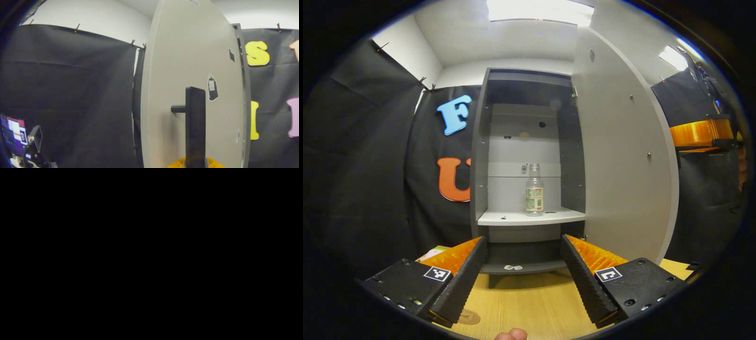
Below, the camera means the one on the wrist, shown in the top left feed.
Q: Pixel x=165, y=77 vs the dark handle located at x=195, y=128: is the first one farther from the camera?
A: yep
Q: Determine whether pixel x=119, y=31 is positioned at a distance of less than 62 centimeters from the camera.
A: nope
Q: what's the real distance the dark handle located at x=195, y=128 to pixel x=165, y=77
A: 70 millimeters
